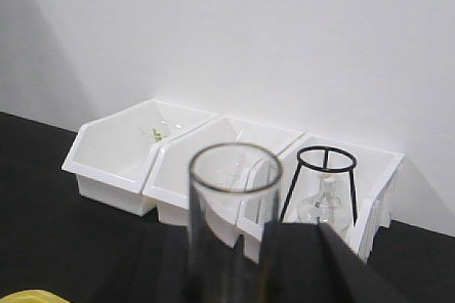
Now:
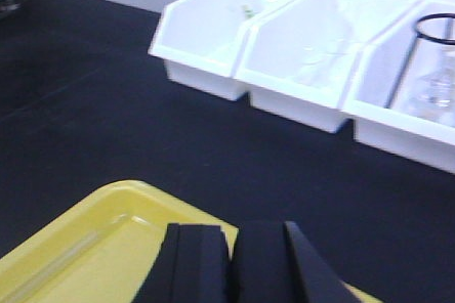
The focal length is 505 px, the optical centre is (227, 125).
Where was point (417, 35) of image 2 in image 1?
[300, 163]
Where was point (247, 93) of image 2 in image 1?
[155, 209]
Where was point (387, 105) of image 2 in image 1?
hidden
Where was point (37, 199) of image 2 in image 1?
out of view
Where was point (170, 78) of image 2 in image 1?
[80, 193]
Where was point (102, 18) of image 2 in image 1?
[14, 134]
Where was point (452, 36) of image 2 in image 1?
[327, 165]
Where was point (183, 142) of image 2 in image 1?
[90, 255]
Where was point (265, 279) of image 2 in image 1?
on the gripper
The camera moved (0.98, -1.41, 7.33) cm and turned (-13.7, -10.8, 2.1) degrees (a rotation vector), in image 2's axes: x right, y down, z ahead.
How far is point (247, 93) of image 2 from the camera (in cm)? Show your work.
Same point in image 1: (155, 209)
Lens distortion: small
Without the rotation = (155, 209) rotated by (13.7, 10.8, -2.1) degrees = (252, 88)
Disparity in x = 252 - 247 = 5 px, too small to triangulate
Depth by eye ≈ 74.3 cm
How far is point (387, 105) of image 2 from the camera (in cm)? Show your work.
Same point in image 1: hidden, so can't triangulate
Depth by eye ≈ 63.2 cm
